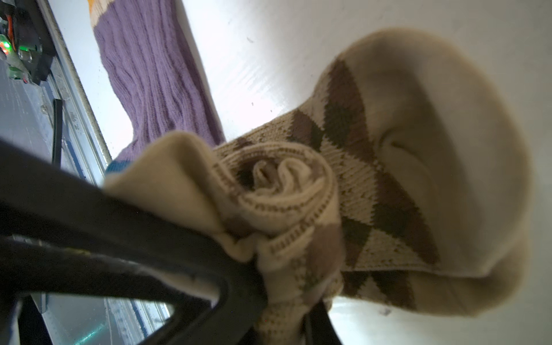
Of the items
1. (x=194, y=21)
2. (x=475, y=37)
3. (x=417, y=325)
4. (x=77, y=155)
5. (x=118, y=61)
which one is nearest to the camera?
(x=475, y=37)

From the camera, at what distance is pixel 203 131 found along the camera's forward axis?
0.397ft

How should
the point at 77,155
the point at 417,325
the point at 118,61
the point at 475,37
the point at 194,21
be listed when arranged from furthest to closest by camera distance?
the point at 77,155, the point at 118,61, the point at 194,21, the point at 417,325, the point at 475,37

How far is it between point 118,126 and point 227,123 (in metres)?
0.13

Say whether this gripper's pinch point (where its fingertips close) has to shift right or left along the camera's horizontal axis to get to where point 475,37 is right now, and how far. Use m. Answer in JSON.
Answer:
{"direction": "right", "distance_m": 0.068}

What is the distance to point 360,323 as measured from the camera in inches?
3.99

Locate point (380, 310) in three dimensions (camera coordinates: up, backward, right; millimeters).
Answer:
(-66, -96, 49)

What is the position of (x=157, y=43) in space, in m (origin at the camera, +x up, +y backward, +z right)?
(0.076, -0.126, -0.080)

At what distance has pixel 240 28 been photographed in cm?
10.6

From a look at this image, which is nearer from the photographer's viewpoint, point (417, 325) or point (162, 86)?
point (417, 325)

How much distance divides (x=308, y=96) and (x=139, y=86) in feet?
0.42

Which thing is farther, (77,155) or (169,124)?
(77,155)

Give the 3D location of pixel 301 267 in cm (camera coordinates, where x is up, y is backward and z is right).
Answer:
(-2.8, -5.8, 0.6)

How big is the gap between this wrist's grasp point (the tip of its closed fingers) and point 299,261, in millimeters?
44

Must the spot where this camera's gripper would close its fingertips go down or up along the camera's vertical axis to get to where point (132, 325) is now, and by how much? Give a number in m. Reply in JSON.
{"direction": "down", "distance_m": 0.124}

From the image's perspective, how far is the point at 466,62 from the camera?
0.214ft

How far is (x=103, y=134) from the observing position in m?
0.20

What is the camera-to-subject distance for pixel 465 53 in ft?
0.22

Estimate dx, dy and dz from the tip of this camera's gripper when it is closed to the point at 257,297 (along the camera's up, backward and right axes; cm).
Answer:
(1.5, 3.8, -0.6)

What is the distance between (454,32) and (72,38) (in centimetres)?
30.7

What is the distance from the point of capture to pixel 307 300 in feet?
0.20

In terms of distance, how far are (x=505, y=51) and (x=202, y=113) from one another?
0.14m

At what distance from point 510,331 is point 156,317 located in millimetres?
269

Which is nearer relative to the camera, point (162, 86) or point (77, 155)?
point (162, 86)

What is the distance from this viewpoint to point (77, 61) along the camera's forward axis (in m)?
0.20

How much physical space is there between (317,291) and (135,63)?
0.582ft

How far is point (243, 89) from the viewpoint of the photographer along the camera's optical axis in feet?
0.37
